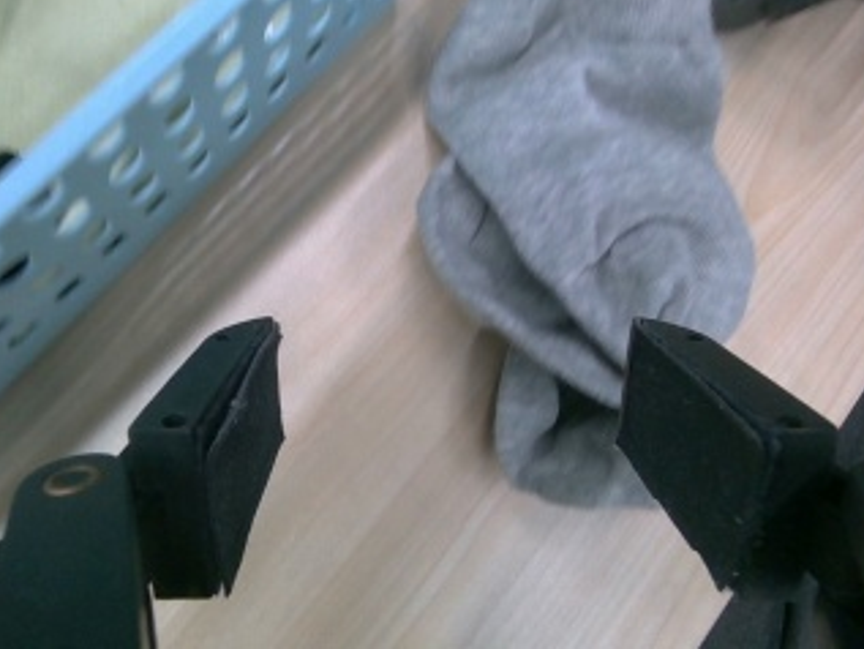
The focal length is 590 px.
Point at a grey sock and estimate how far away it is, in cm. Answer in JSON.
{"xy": [579, 211], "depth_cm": 16.1}
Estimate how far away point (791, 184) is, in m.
0.21
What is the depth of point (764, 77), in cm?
21.2
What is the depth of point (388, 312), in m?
0.18
